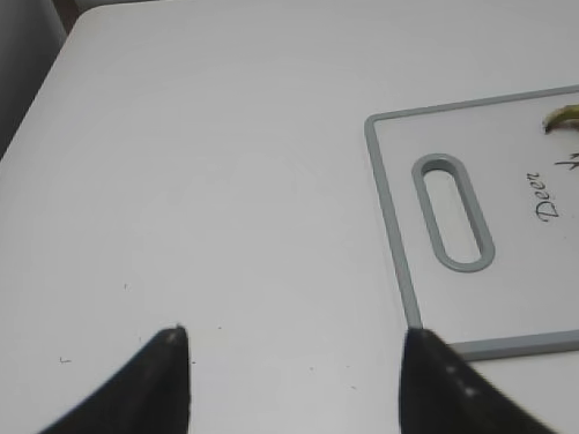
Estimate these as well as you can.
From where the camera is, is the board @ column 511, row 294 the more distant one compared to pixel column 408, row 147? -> No
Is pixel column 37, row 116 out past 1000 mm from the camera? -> No
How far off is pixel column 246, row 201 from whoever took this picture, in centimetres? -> 46.1 cm
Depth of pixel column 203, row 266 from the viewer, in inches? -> 16.6 in
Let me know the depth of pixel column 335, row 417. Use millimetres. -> 335 mm
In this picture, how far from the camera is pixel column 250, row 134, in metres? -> 0.514 m
